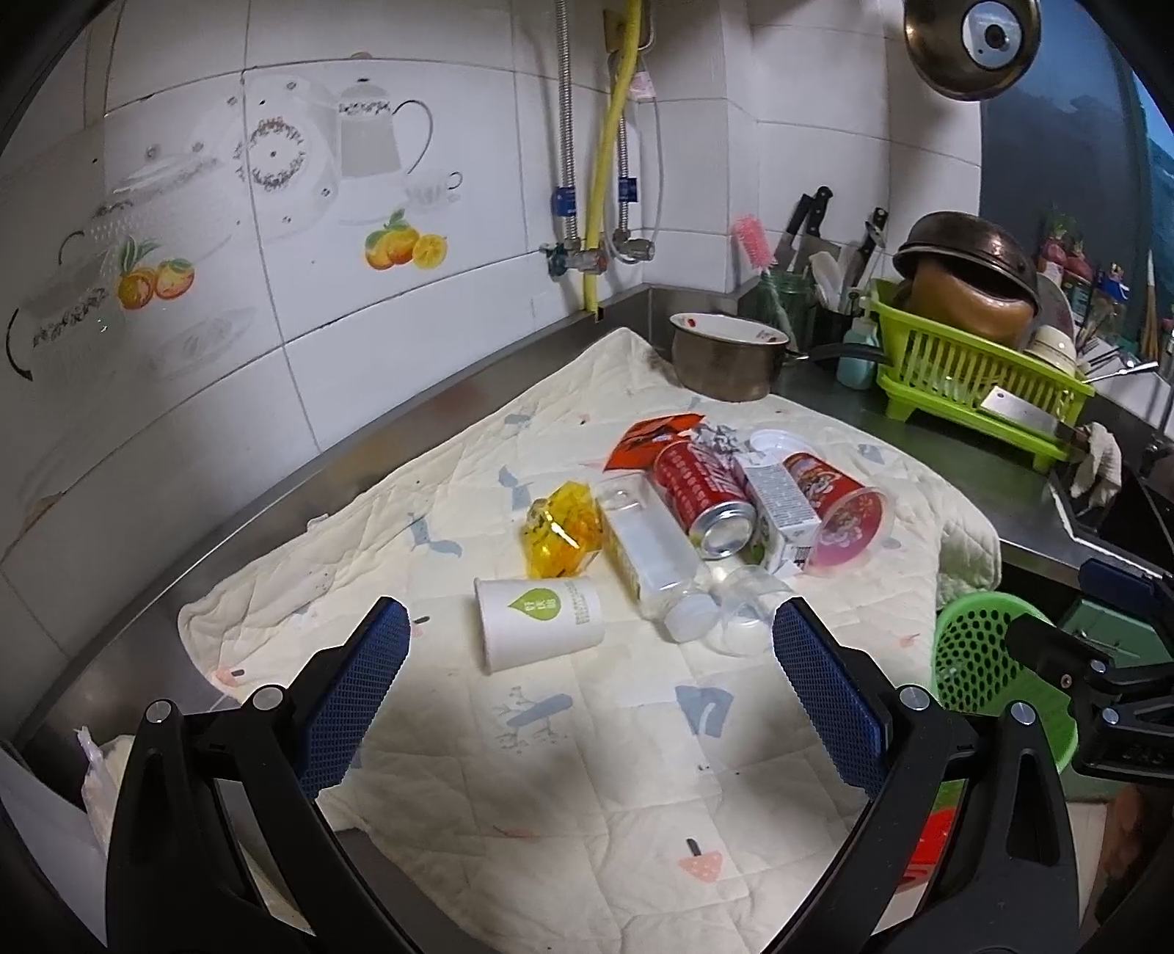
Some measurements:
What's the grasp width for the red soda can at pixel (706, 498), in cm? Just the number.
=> 6.1
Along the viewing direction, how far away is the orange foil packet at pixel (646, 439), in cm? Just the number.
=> 47.7
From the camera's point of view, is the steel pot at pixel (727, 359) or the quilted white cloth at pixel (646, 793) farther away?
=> steel pot
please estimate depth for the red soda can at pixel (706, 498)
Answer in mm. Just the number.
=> 366
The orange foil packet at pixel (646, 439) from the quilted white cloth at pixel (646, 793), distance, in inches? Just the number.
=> 13.5
